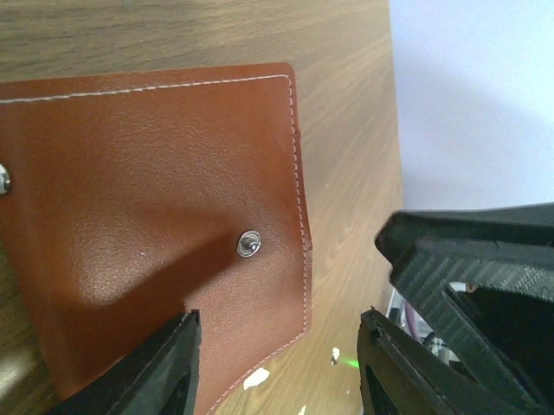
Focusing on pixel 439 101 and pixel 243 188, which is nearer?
pixel 243 188

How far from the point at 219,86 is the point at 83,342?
7.1cm

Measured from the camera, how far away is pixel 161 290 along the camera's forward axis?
0.293 ft

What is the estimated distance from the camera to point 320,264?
234mm

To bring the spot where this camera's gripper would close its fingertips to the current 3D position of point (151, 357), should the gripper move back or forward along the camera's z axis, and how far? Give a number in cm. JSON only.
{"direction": "back", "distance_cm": 2.8}

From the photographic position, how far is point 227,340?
116mm

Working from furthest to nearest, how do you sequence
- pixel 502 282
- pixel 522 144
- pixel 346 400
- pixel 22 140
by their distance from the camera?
pixel 522 144 → pixel 346 400 → pixel 502 282 → pixel 22 140

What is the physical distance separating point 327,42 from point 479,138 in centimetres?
35.9

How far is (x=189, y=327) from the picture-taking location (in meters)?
0.088

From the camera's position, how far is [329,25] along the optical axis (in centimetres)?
23.6

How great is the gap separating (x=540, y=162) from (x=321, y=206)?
0.415m

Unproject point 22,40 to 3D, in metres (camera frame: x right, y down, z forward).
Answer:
(-0.056, -0.038, 0.075)

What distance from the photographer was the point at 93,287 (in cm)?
7.6

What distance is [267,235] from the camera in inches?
4.52

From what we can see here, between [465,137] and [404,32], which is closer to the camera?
[404,32]

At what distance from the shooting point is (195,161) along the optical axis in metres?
0.088

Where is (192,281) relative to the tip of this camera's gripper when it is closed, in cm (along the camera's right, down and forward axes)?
(-2.4, -1.4, 0.1)

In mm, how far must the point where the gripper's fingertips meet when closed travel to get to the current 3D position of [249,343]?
35

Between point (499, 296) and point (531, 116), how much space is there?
1.414ft

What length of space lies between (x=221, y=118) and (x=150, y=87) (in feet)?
0.063

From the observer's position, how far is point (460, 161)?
512 millimetres

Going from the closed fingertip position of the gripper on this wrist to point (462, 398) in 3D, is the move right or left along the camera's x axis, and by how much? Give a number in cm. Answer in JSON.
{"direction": "right", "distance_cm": 2.8}

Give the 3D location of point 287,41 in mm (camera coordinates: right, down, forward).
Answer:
(7, -92, 184)

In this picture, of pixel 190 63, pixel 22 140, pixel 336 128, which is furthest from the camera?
pixel 336 128

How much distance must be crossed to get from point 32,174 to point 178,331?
46 mm

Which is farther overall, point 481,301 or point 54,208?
point 481,301

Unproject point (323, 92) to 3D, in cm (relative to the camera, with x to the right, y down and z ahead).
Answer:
(3.2, -8.0, 23.0)
